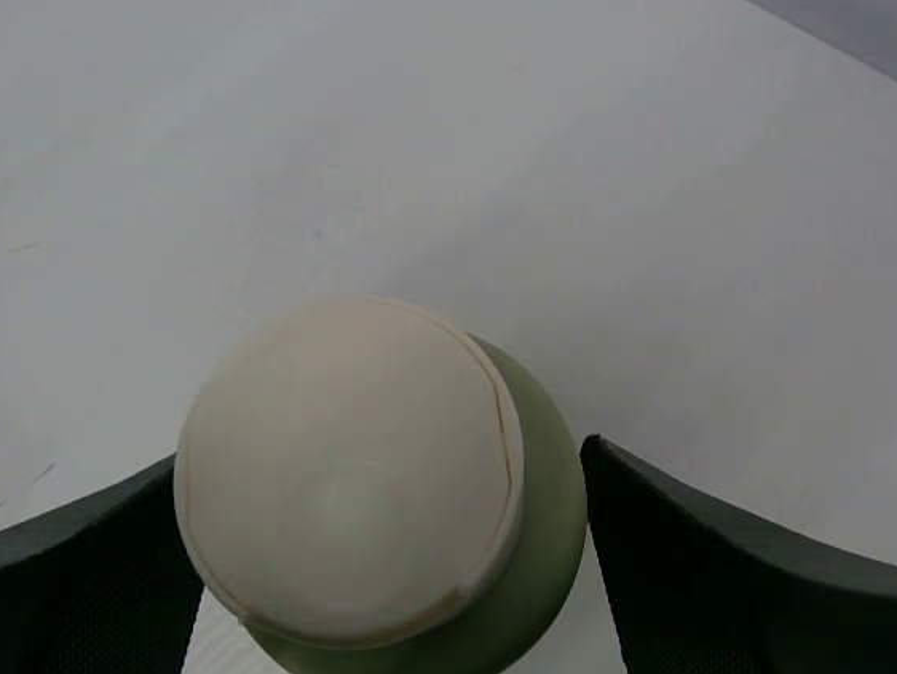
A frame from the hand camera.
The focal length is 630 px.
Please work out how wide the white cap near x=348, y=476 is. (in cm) 4.8
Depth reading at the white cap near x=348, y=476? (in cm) 8.3
